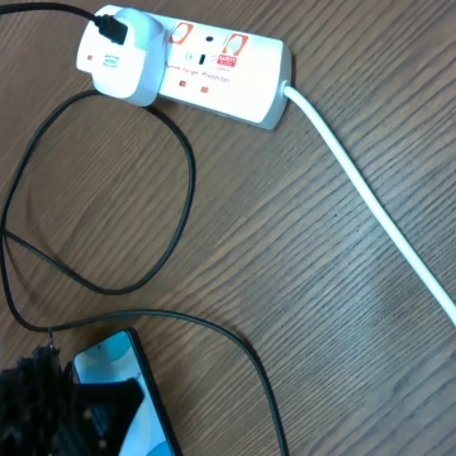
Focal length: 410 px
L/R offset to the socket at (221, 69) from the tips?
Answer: 1.8 inches left
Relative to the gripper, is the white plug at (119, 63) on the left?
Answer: Yep
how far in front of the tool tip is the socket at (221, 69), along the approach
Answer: 10.5 inches
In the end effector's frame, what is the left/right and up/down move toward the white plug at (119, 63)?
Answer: 4.9 inches left, 2.1 inches up
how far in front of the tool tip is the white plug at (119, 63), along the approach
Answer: 10.4 inches
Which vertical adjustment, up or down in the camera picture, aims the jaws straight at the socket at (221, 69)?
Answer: Up
